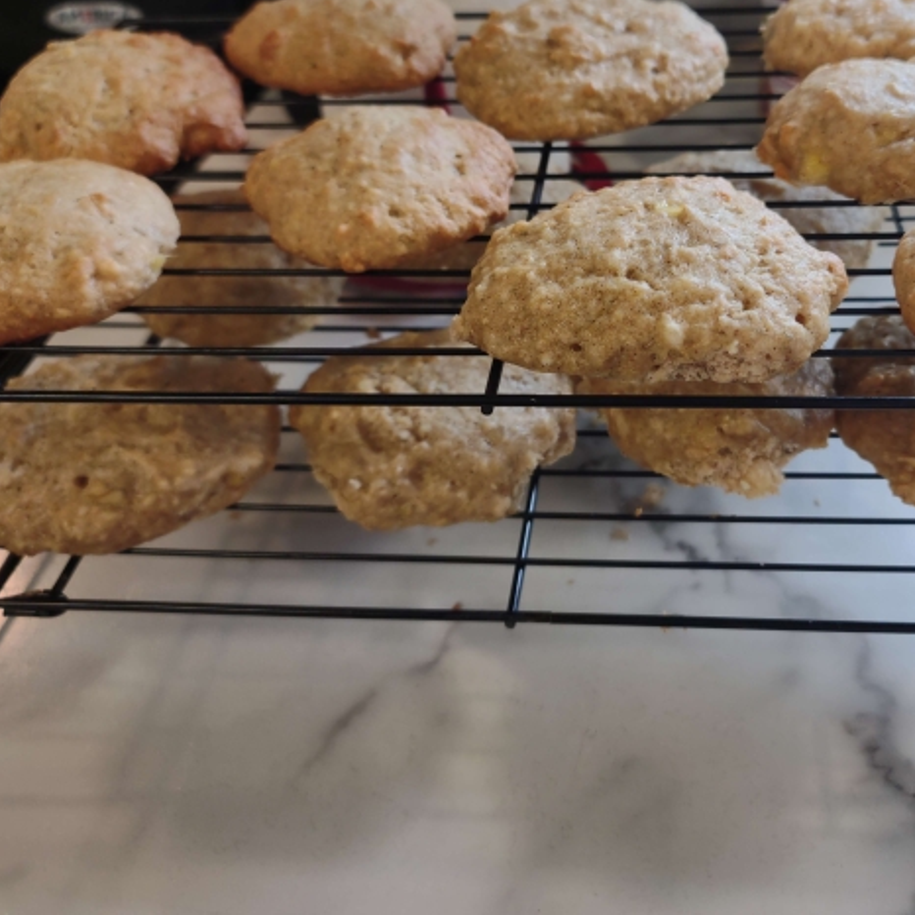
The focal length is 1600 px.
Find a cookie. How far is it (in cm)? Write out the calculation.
Pixel: (654, 287)
Endpoints: (470, 291), (847, 283)
Span in pixels = sqrt((847 - 470)^2 + (291 - 283)^2) = 377 px
Actual span: about 7.2 cm
Depth = focal length * actual span / span in pixels = 1600 * 7.2 / 377 = 30.6 cm
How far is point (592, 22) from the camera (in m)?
0.391
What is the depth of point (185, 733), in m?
0.354
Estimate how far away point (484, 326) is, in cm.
31.2
